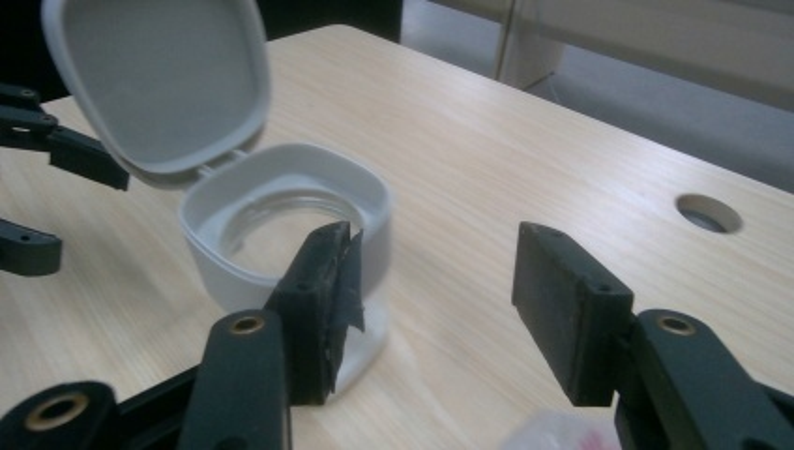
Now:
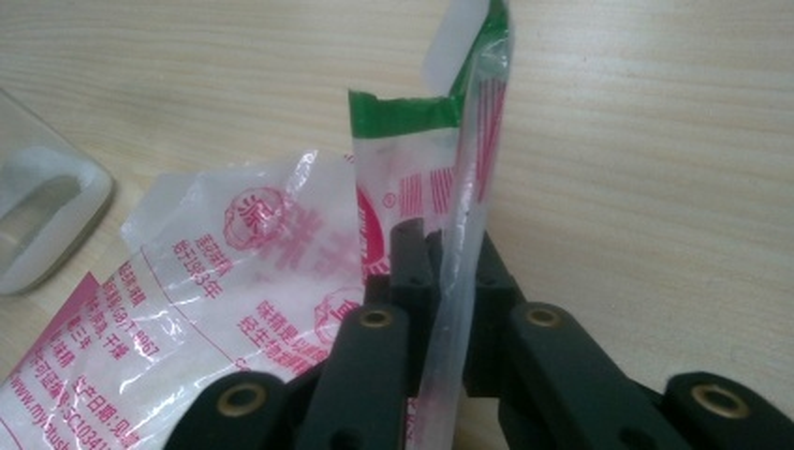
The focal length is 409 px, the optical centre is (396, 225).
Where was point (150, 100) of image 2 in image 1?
[402, 248]
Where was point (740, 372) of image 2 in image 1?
out of view
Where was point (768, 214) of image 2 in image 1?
out of view
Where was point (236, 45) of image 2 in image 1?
[477, 227]
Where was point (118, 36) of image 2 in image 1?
[359, 163]
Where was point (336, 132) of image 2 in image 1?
hidden
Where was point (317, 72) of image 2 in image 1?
hidden
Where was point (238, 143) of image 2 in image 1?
[496, 335]
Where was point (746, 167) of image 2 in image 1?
out of view
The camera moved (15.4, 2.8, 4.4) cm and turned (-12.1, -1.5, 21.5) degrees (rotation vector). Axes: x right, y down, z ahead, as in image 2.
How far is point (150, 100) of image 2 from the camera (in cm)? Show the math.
In image 1: (402, 248)
Lens distortion: small
Corrected for the turn = (402, 248) rotated by (12.1, 1.5, -21.5) degrees = (405, 157)
Shift in x = 405 - 150 = 255 px
Pixels from centre = 405 - 396 = 9 px
Depth = (focal length · move right - pixels from centre · move ahead) / shift = (409 · 15.4 - 9 · 4.4) / 255 = (6298.6 - 39.6) / 255 = 6259 / 255 = 24.5 cm
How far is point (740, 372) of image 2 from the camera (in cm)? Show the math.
In image 1: out of view, so can't triangulate
Estimated depth ≈ 10.5 cm
